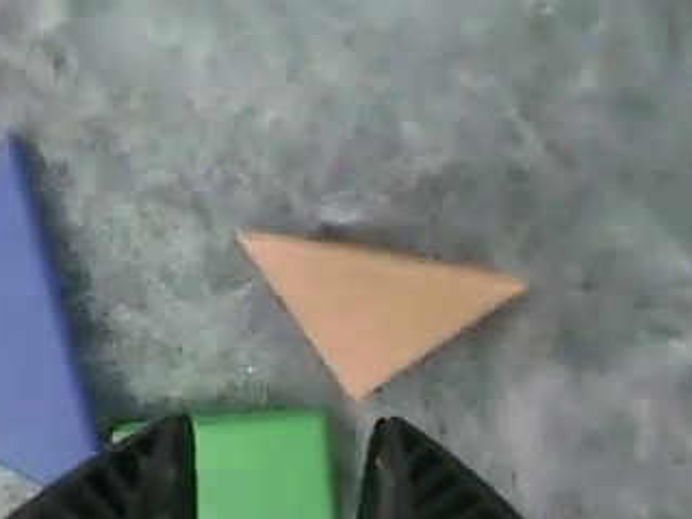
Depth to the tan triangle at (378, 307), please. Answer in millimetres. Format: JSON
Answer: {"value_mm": 163}
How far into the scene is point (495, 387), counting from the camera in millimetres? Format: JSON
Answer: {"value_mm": 173}
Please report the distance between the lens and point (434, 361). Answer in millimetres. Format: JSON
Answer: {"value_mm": 172}
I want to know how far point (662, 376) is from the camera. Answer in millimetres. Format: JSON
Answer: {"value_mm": 176}
